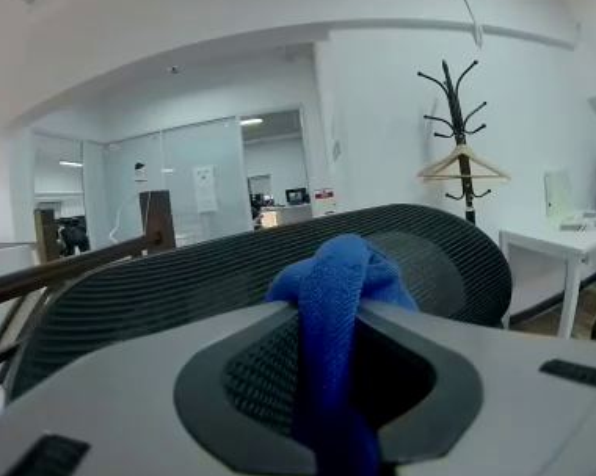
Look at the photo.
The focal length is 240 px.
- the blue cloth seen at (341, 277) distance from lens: 9.6 centimetres
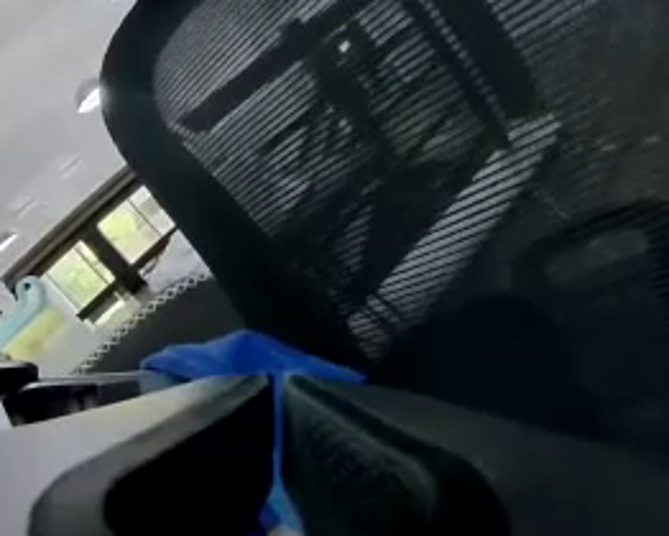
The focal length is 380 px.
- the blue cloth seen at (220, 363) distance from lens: 20.1 centimetres
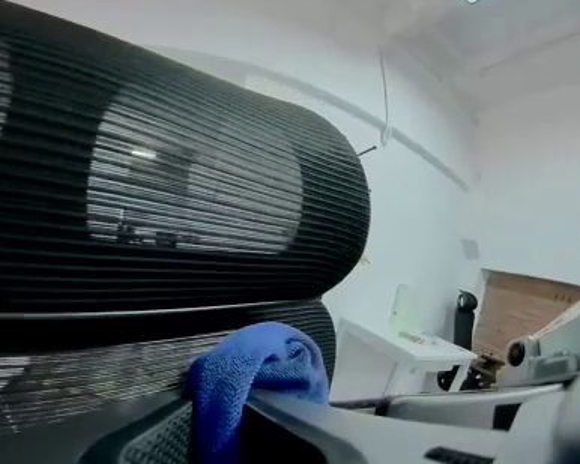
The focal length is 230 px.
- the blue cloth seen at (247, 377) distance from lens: 7.7 centimetres
